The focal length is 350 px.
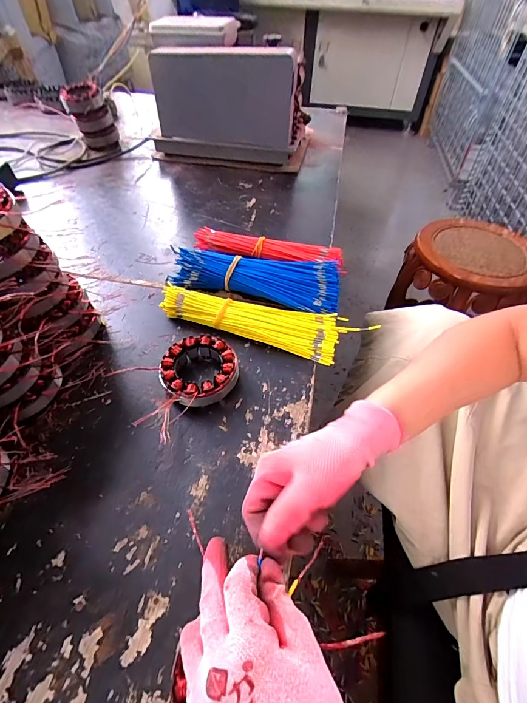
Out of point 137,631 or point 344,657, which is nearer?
point 137,631

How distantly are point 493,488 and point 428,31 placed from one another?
2665mm

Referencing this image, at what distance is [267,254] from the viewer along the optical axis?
55.6 centimetres

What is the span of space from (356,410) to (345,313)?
1020 mm

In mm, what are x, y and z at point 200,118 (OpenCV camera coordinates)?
(-170, -629, 938)

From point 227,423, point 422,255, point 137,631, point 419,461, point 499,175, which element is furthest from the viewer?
point 499,175

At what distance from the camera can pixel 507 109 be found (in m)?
1.22

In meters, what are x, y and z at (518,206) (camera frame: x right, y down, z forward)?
(0.771, -0.438, 1.051)

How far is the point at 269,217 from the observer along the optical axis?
2.177 feet

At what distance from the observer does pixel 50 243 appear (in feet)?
2.02

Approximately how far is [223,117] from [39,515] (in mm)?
980

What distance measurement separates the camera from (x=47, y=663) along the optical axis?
0.839 ft

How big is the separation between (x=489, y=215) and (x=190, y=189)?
1.08 metres

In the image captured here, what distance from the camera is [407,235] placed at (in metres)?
1.61

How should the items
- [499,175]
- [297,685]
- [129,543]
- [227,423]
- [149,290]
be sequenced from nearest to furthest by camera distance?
[297,685]
[129,543]
[227,423]
[149,290]
[499,175]

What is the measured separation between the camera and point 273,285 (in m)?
0.49

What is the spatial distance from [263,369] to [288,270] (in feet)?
0.52

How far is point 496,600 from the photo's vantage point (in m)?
0.34

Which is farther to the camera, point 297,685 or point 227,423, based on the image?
point 227,423

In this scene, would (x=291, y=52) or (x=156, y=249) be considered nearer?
(x=156, y=249)

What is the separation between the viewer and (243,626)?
199 millimetres

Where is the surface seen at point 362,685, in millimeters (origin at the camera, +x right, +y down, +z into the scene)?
(186, 627, 652)

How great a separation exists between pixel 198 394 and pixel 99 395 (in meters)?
0.12
